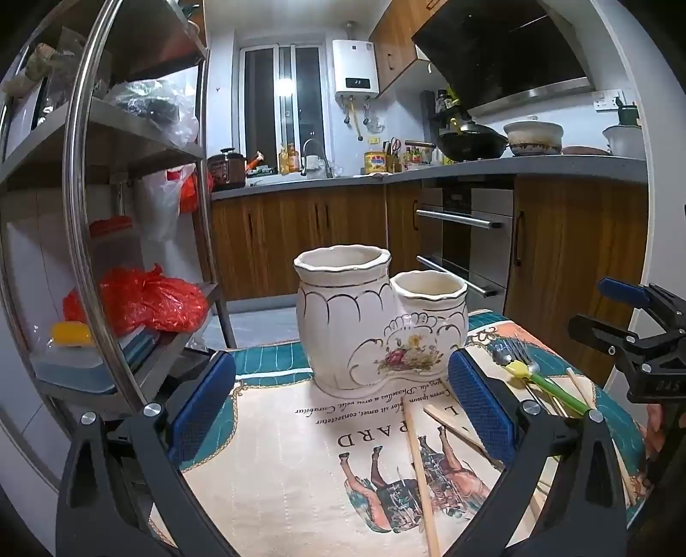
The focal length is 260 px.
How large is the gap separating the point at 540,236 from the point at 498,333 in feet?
1.253

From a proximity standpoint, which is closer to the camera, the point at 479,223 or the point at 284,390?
the point at 284,390

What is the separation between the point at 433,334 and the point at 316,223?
140.9 centimetres

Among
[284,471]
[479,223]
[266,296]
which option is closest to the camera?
[284,471]

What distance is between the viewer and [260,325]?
1476 mm

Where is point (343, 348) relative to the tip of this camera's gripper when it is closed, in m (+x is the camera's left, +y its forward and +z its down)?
(-0.003, 0.077, 0.019)

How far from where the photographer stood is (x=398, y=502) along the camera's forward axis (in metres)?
0.126

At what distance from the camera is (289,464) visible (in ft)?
0.541

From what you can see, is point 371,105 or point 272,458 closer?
point 272,458

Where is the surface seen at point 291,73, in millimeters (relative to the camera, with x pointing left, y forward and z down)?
(430, 1779, -1849)

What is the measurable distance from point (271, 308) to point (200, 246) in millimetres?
610

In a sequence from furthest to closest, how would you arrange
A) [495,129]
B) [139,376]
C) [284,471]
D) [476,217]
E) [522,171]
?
[495,129] > [476,217] > [522,171] > [139,376] > [284,471]

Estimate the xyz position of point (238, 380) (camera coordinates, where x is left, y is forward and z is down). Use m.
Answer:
(0.111, 0.262, 0.109)

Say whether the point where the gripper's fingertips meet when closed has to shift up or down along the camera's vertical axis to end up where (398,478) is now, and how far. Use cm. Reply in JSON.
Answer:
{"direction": "down", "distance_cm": 10.6}

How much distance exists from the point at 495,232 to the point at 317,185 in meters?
1.084

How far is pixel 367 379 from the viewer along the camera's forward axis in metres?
0.229

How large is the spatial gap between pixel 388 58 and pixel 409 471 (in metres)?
2.188

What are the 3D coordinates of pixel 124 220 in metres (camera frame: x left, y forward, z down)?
(0.621, 0.557, -0.175)

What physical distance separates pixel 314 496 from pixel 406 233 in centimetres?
134.0

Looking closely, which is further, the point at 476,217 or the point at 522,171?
the point at 476,217

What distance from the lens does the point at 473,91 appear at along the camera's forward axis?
1.052 metres

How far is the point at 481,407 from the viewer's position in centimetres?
7.3

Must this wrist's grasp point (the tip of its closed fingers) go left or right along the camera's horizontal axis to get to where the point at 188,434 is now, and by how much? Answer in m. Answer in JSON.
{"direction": "left", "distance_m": 0.048}

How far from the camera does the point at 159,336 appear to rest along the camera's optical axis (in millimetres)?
429

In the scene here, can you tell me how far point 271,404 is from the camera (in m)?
0.230

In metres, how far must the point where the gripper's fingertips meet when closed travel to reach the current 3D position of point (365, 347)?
0.084

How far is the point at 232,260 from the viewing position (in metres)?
1.533
